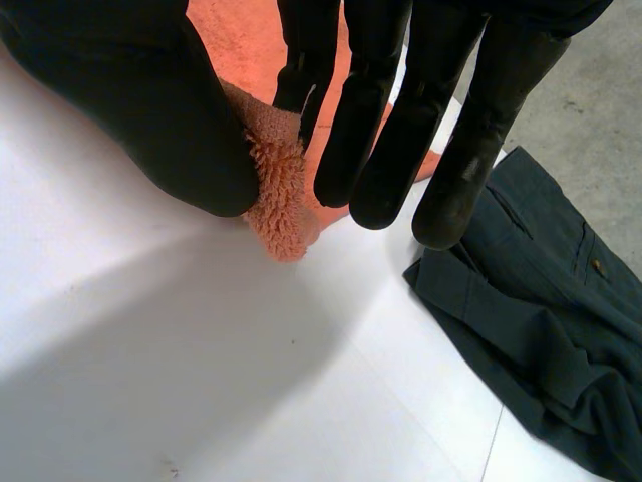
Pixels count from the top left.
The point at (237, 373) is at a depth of 17 cm.
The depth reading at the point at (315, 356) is 20 cm.
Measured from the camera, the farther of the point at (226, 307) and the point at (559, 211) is the point at (559, 211).
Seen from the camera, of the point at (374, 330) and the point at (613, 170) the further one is the point at (613, 170).
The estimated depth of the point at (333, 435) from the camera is 18 cm.
